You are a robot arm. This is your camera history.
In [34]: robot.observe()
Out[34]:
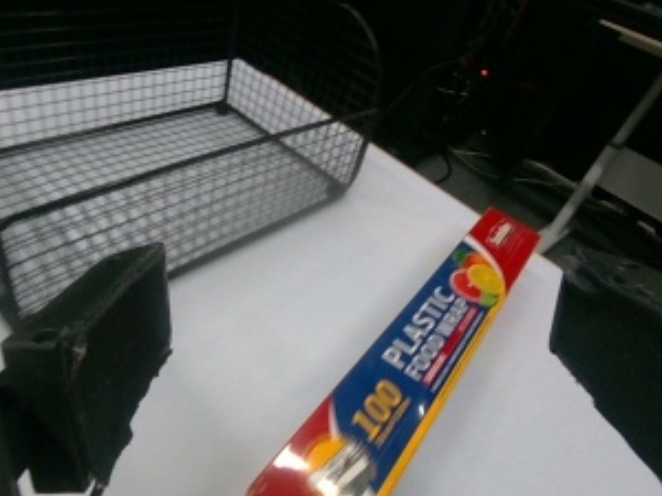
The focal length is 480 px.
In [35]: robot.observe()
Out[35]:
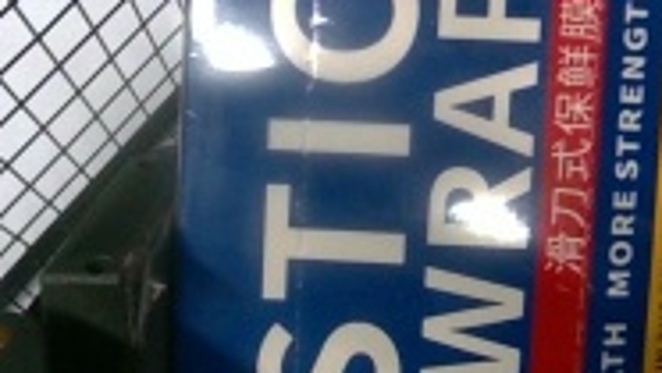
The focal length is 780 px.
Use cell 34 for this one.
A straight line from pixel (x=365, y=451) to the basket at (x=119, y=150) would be 36 cm long.
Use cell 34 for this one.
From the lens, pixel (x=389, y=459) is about 24 cm away.
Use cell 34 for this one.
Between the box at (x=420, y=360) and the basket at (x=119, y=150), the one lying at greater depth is the basket.
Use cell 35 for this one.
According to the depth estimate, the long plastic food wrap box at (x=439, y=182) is 7 cm from the camera.
